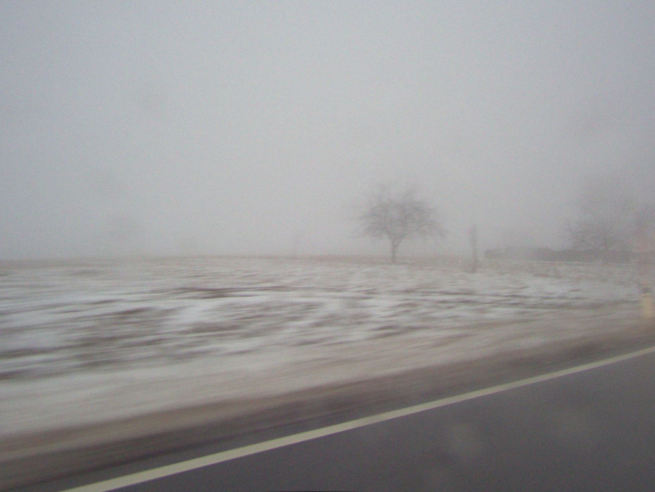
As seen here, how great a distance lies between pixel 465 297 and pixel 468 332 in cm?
522

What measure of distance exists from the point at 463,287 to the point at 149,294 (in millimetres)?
10408

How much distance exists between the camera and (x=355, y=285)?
603 inches

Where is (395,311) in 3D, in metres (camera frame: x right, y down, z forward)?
(1.57, 1.45, 9.33)

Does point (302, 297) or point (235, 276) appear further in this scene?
point (235, 276)

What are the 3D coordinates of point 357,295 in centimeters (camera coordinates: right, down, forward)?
(90, 144, 1207)

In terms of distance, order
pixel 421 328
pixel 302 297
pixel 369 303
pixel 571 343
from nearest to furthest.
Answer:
pixel 571 343
pixel 421 328
pixel 369 303
pixel 302 297

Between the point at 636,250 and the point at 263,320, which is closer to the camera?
the point at 263,320

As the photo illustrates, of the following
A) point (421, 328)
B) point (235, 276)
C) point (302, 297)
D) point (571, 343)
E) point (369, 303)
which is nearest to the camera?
point (571, 343)

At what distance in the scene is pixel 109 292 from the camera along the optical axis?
37.5 ft

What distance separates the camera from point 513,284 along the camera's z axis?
653 inches

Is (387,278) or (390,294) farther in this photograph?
(387,278)

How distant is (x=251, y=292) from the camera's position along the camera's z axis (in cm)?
1211

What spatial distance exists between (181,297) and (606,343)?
9470mm

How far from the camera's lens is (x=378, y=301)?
427 inches

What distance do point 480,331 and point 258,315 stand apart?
14.5 feet

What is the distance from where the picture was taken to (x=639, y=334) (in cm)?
777

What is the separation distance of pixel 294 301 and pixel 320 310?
4.19 feet

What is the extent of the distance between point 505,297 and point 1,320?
40.9ft

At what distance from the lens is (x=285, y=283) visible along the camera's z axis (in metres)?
15.0

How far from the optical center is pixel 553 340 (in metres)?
6.66

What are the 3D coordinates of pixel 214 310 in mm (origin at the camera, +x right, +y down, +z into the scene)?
(-2566, 1396, 9047)

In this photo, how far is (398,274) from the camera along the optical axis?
20.5m
